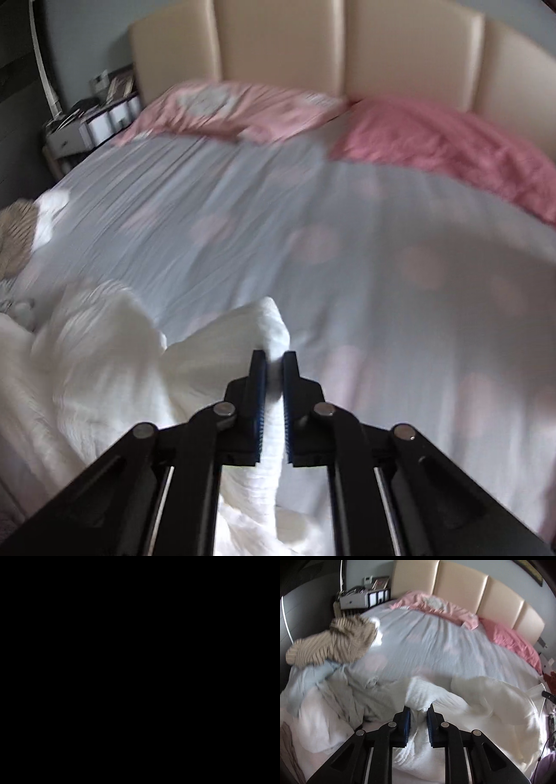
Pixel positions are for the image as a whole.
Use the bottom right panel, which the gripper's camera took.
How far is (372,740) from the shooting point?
6.0 centimetres

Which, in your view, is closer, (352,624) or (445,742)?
(445,742)

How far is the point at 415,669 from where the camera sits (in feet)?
1.033

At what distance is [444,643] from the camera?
1.391 ft

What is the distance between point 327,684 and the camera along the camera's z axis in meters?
0.186

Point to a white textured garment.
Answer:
(487, 698)

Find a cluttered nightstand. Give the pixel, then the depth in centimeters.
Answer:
[358, 599], 68.9 centimeters

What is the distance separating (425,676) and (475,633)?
20.60 inches

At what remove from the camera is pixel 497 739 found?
143 millimetres

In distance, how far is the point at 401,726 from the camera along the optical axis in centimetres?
7.4

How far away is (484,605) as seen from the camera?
2.282ft

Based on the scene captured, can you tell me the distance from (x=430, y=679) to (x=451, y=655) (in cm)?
14.7

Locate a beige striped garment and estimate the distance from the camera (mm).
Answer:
[331,642], 208 mm

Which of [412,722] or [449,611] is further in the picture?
[449,611]

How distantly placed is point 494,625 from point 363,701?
0.944 metres

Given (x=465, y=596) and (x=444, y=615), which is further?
(x=465, y=596)

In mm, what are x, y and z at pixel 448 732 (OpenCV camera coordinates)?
(21, 38, 65)

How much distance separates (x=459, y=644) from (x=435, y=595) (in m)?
0.737

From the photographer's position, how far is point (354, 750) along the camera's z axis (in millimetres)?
44

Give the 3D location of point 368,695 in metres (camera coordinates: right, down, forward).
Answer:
(-0.103, 0.039, 0.204)
